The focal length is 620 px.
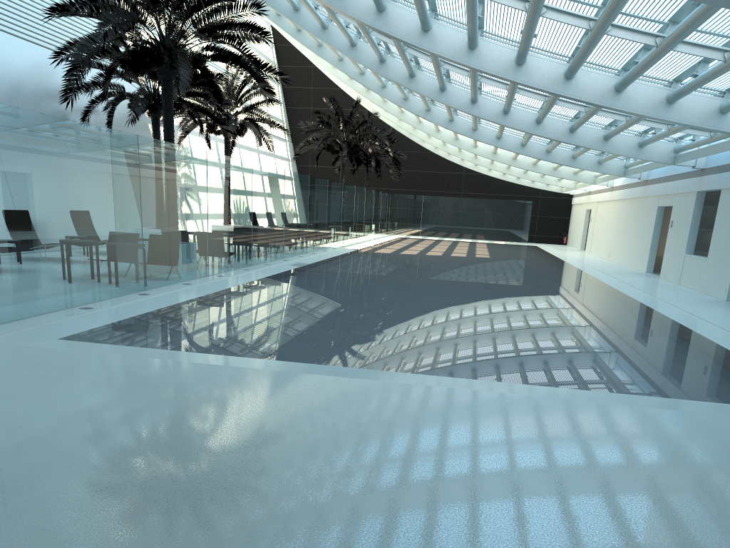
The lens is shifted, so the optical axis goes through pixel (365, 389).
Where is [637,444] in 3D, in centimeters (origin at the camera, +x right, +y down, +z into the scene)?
(215, 43, 491)

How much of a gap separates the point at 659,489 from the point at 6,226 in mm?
7929

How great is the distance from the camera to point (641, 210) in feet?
76.8

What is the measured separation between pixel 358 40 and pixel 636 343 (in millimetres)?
13240

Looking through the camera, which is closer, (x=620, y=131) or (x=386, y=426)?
(x=386, y=426)

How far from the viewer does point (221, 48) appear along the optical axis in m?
13.9

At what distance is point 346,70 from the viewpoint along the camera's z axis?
23.6 meters

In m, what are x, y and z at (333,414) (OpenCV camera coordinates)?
(-0.26, 0.20, 5.21)

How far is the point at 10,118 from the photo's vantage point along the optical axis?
771cm

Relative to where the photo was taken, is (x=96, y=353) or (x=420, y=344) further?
(x=420, y=344)

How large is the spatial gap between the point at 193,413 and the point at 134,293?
6762mm

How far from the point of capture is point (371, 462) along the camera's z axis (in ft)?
14.0

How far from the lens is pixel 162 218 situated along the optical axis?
38.4 ft

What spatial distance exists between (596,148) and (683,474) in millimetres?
15573

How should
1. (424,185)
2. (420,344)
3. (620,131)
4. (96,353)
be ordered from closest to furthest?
(96,353), (420,344), (620,131), (424,185)

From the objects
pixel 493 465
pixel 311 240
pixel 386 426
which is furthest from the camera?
pixel 311 240

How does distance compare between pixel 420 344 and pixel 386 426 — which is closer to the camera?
pixel 386 426

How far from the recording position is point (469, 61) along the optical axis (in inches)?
470

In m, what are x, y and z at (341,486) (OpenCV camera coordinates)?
(-0.14, 0.60, 3.88)

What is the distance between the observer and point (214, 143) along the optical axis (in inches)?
1172

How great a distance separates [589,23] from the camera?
893 cm

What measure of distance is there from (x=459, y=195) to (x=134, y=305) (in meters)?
35.5

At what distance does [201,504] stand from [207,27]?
11.9m
